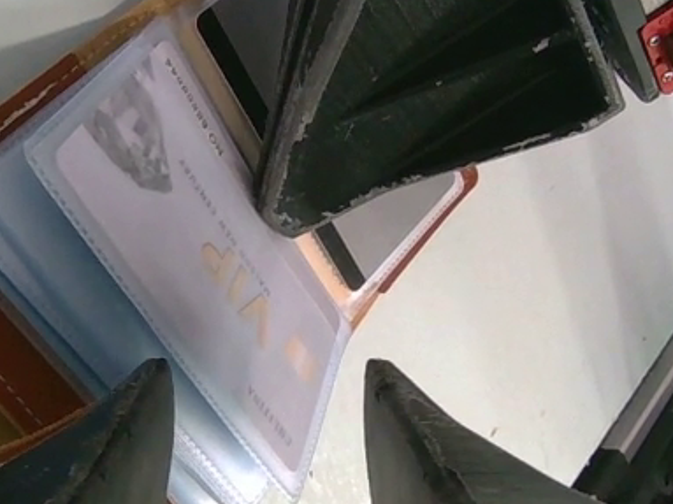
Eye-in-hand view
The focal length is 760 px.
Depth-wise, pixel (x=443, y=434) or pixel (x=204, y=51): which comes first? Pixel (x=443, y=434)
what is distance of pixel (x=652, y=81) to the camera 14.4 centimetres
For this image, determine the depth of pixel (x=94, y=297). 14.4 centimetres
Determine whether pixel (x=58, y=197) is positioned at a distance of less than 28 centimetres from the camera. (Y/N) Y
